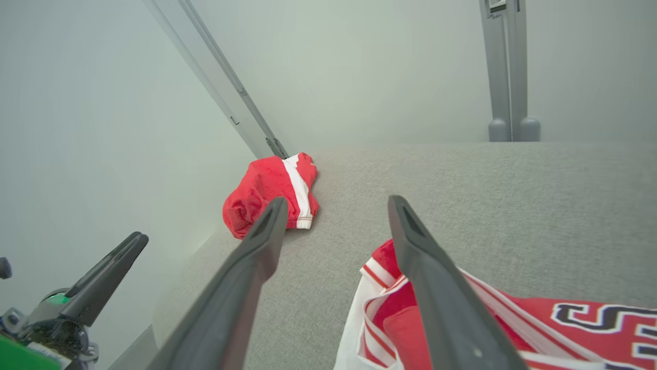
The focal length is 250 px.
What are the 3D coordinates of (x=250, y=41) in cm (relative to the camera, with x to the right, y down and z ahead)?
(-29.8, -53.4, 95.1)

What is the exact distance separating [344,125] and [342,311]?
77.2 centimetres

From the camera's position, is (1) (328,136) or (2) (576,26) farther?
(1) (328,136)

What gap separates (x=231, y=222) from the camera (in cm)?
37.1

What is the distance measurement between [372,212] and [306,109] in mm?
763

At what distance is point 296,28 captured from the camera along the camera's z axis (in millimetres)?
785

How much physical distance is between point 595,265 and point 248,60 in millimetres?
1145

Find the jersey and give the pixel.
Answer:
[513,318]

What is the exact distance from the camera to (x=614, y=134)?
0.49 metres

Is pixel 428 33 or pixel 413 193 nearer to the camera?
pixel 413 193

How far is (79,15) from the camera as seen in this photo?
2.132 feet

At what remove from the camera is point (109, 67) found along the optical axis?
71.1 cm

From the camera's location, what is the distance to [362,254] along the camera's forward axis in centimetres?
30.8

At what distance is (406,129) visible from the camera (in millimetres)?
800

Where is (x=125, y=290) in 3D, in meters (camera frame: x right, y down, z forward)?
(-0.657, 0.348, 0.794)

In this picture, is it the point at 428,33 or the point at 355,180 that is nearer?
the point at 355,180

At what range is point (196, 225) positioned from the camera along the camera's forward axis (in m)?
0.93

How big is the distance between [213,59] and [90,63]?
45.5 centimetres
